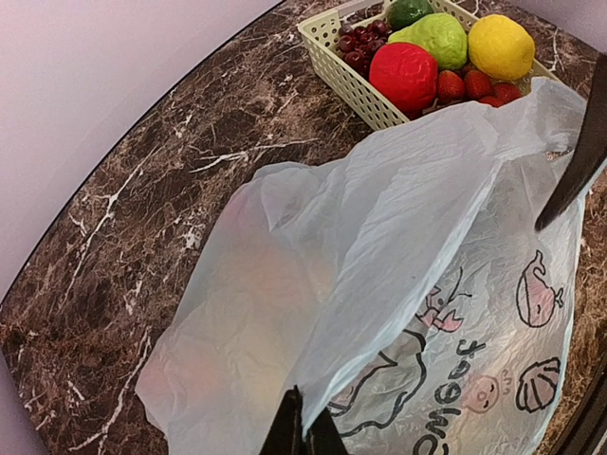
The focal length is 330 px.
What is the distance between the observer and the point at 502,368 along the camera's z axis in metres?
0.228

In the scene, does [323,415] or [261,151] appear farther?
[261,151]

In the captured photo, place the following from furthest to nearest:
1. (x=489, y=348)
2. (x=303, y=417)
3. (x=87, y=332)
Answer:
(x=87, y=332) → (x=489, y=348) → (x=303, y=417)

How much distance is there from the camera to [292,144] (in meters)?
0.388

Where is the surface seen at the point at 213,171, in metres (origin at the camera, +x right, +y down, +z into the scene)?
(-0.103, -0.072, 0.397)

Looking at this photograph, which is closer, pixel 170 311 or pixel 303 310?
pixel 303 310

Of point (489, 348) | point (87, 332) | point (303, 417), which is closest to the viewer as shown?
point (303, 417)

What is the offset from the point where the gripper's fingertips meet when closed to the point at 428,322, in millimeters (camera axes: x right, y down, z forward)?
(111, 26, 162)

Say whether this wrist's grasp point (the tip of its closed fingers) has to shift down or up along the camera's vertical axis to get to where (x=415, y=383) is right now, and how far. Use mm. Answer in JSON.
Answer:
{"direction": "down", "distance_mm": 83}

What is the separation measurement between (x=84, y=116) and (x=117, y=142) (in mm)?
82

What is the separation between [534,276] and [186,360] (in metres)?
0.343

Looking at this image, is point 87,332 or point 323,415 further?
point 87,332

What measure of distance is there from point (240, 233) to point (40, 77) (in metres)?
0.368

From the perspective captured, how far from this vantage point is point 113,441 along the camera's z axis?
291mm

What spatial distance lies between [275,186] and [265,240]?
2.52 inches

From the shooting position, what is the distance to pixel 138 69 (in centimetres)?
44.1

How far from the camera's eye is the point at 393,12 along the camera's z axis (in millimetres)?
365

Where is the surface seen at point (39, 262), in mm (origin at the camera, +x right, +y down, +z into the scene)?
(-418, 54, 415)

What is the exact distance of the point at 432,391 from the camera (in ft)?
0.810

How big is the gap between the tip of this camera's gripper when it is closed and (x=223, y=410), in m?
0.227

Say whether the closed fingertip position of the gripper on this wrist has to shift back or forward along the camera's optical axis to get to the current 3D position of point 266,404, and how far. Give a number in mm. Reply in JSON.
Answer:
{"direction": "forward", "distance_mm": 167}

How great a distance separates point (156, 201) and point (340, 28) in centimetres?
33.8

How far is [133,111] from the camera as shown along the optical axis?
478mm

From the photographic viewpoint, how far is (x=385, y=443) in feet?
0.798

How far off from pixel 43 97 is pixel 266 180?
35.6 cm

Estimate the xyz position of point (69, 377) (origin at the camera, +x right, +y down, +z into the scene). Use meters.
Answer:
(-0.303, 0.200, 0.332)

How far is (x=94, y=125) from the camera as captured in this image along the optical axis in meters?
0.436
